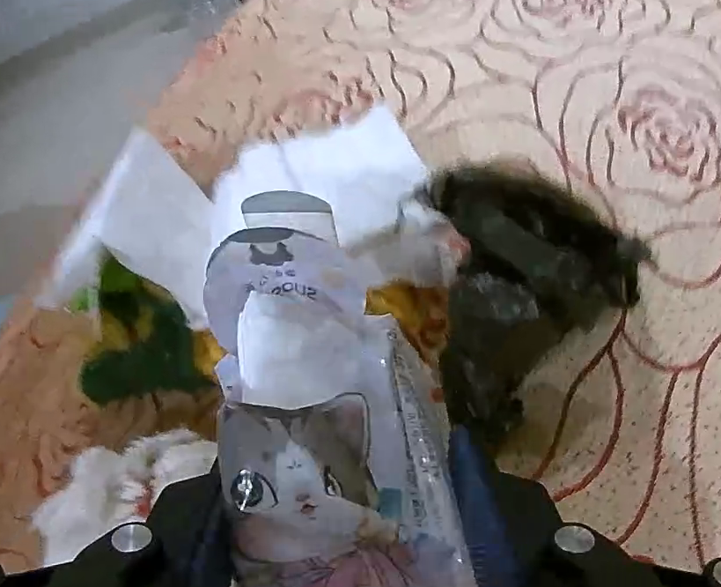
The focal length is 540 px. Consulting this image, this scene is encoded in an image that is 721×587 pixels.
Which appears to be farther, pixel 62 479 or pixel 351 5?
pixel 351 5

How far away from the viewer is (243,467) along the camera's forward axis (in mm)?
94

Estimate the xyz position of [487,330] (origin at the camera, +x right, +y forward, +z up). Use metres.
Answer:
(0.029, 0.124, -0.009)

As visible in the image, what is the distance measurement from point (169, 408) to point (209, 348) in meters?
0.037

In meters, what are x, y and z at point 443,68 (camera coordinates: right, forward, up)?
(0.043, 0.264, 0.117)

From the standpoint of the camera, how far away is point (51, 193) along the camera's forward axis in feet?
4.192

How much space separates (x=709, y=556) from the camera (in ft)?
0.345

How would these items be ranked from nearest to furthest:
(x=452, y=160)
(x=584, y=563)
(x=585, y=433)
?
(x=584, y=563) < (x=585, y=433) < (x=452, y=160)

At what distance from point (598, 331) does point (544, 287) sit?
4.5 centimetres

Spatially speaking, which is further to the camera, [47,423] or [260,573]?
[47,423]

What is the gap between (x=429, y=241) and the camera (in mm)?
169

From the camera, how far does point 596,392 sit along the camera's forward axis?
0.143 meters

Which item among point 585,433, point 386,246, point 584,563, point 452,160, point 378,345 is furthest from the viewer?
point 452,160

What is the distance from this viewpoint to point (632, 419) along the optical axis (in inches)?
5.31

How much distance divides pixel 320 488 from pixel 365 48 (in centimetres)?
27.6

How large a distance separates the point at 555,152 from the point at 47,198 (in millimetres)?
1421

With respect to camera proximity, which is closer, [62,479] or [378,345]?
[378,345]

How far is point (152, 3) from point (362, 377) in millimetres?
2395

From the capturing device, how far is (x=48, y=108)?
68.36 inches

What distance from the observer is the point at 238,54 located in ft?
1.161

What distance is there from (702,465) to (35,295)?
0.305m

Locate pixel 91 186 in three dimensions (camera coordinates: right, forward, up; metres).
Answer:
(-0.658, 1.203, 0.266)

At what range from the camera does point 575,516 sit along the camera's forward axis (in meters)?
0.125
